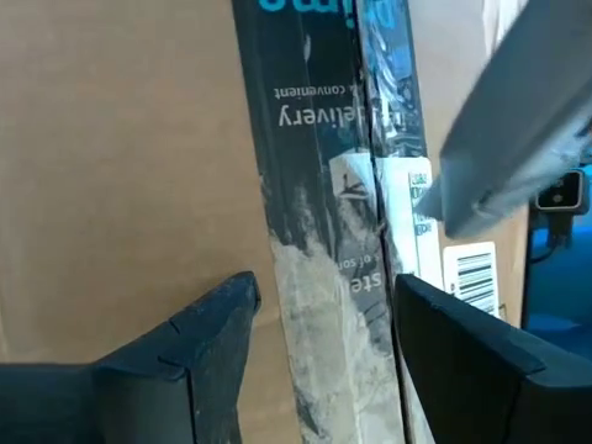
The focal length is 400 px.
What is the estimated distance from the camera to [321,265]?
127mm

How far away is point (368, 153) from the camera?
0.455 ft

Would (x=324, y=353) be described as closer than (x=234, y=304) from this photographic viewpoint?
No

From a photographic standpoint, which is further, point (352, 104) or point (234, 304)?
point (352, 104)

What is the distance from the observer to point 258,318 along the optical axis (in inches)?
4.46

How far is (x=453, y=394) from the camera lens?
0.241 ft

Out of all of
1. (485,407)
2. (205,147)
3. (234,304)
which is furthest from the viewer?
(205,147)

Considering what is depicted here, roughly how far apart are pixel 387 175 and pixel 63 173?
0.101 meters

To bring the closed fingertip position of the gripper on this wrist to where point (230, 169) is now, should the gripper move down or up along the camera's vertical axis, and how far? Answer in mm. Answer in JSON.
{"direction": "up", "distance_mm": 36}

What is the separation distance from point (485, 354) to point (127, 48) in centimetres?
11.1

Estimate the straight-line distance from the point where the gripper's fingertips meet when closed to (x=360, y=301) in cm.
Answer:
2.8

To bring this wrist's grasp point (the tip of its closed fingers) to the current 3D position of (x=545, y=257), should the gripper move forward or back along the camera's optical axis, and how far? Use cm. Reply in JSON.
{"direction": "forward", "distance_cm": 36.8}

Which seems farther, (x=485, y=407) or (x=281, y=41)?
(x=281, y=41)

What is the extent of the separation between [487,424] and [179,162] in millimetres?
92

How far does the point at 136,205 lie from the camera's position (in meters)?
0.104

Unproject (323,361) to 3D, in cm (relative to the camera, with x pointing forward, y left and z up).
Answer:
(12.3, -0.8, -4.3)

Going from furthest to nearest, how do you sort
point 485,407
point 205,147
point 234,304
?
1. point 205,147
2. point 234,304
3. point 485,407

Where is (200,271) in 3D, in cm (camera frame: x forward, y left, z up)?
(10.9, 2.6, -1.4)

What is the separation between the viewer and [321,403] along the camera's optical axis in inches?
4.84

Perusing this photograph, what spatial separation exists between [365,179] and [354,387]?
0.068m

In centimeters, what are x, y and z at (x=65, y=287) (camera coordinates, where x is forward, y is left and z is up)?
(9.6, 5.7, -1.6)

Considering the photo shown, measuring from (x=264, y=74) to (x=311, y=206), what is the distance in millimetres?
44

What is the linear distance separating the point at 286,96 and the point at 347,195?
37 millimetres

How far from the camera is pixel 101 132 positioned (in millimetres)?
103

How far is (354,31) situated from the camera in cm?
13.9

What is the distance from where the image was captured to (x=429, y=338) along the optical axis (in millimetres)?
82

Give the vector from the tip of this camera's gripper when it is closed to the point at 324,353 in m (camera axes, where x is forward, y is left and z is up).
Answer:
(0.014, -0.004, -0.021)
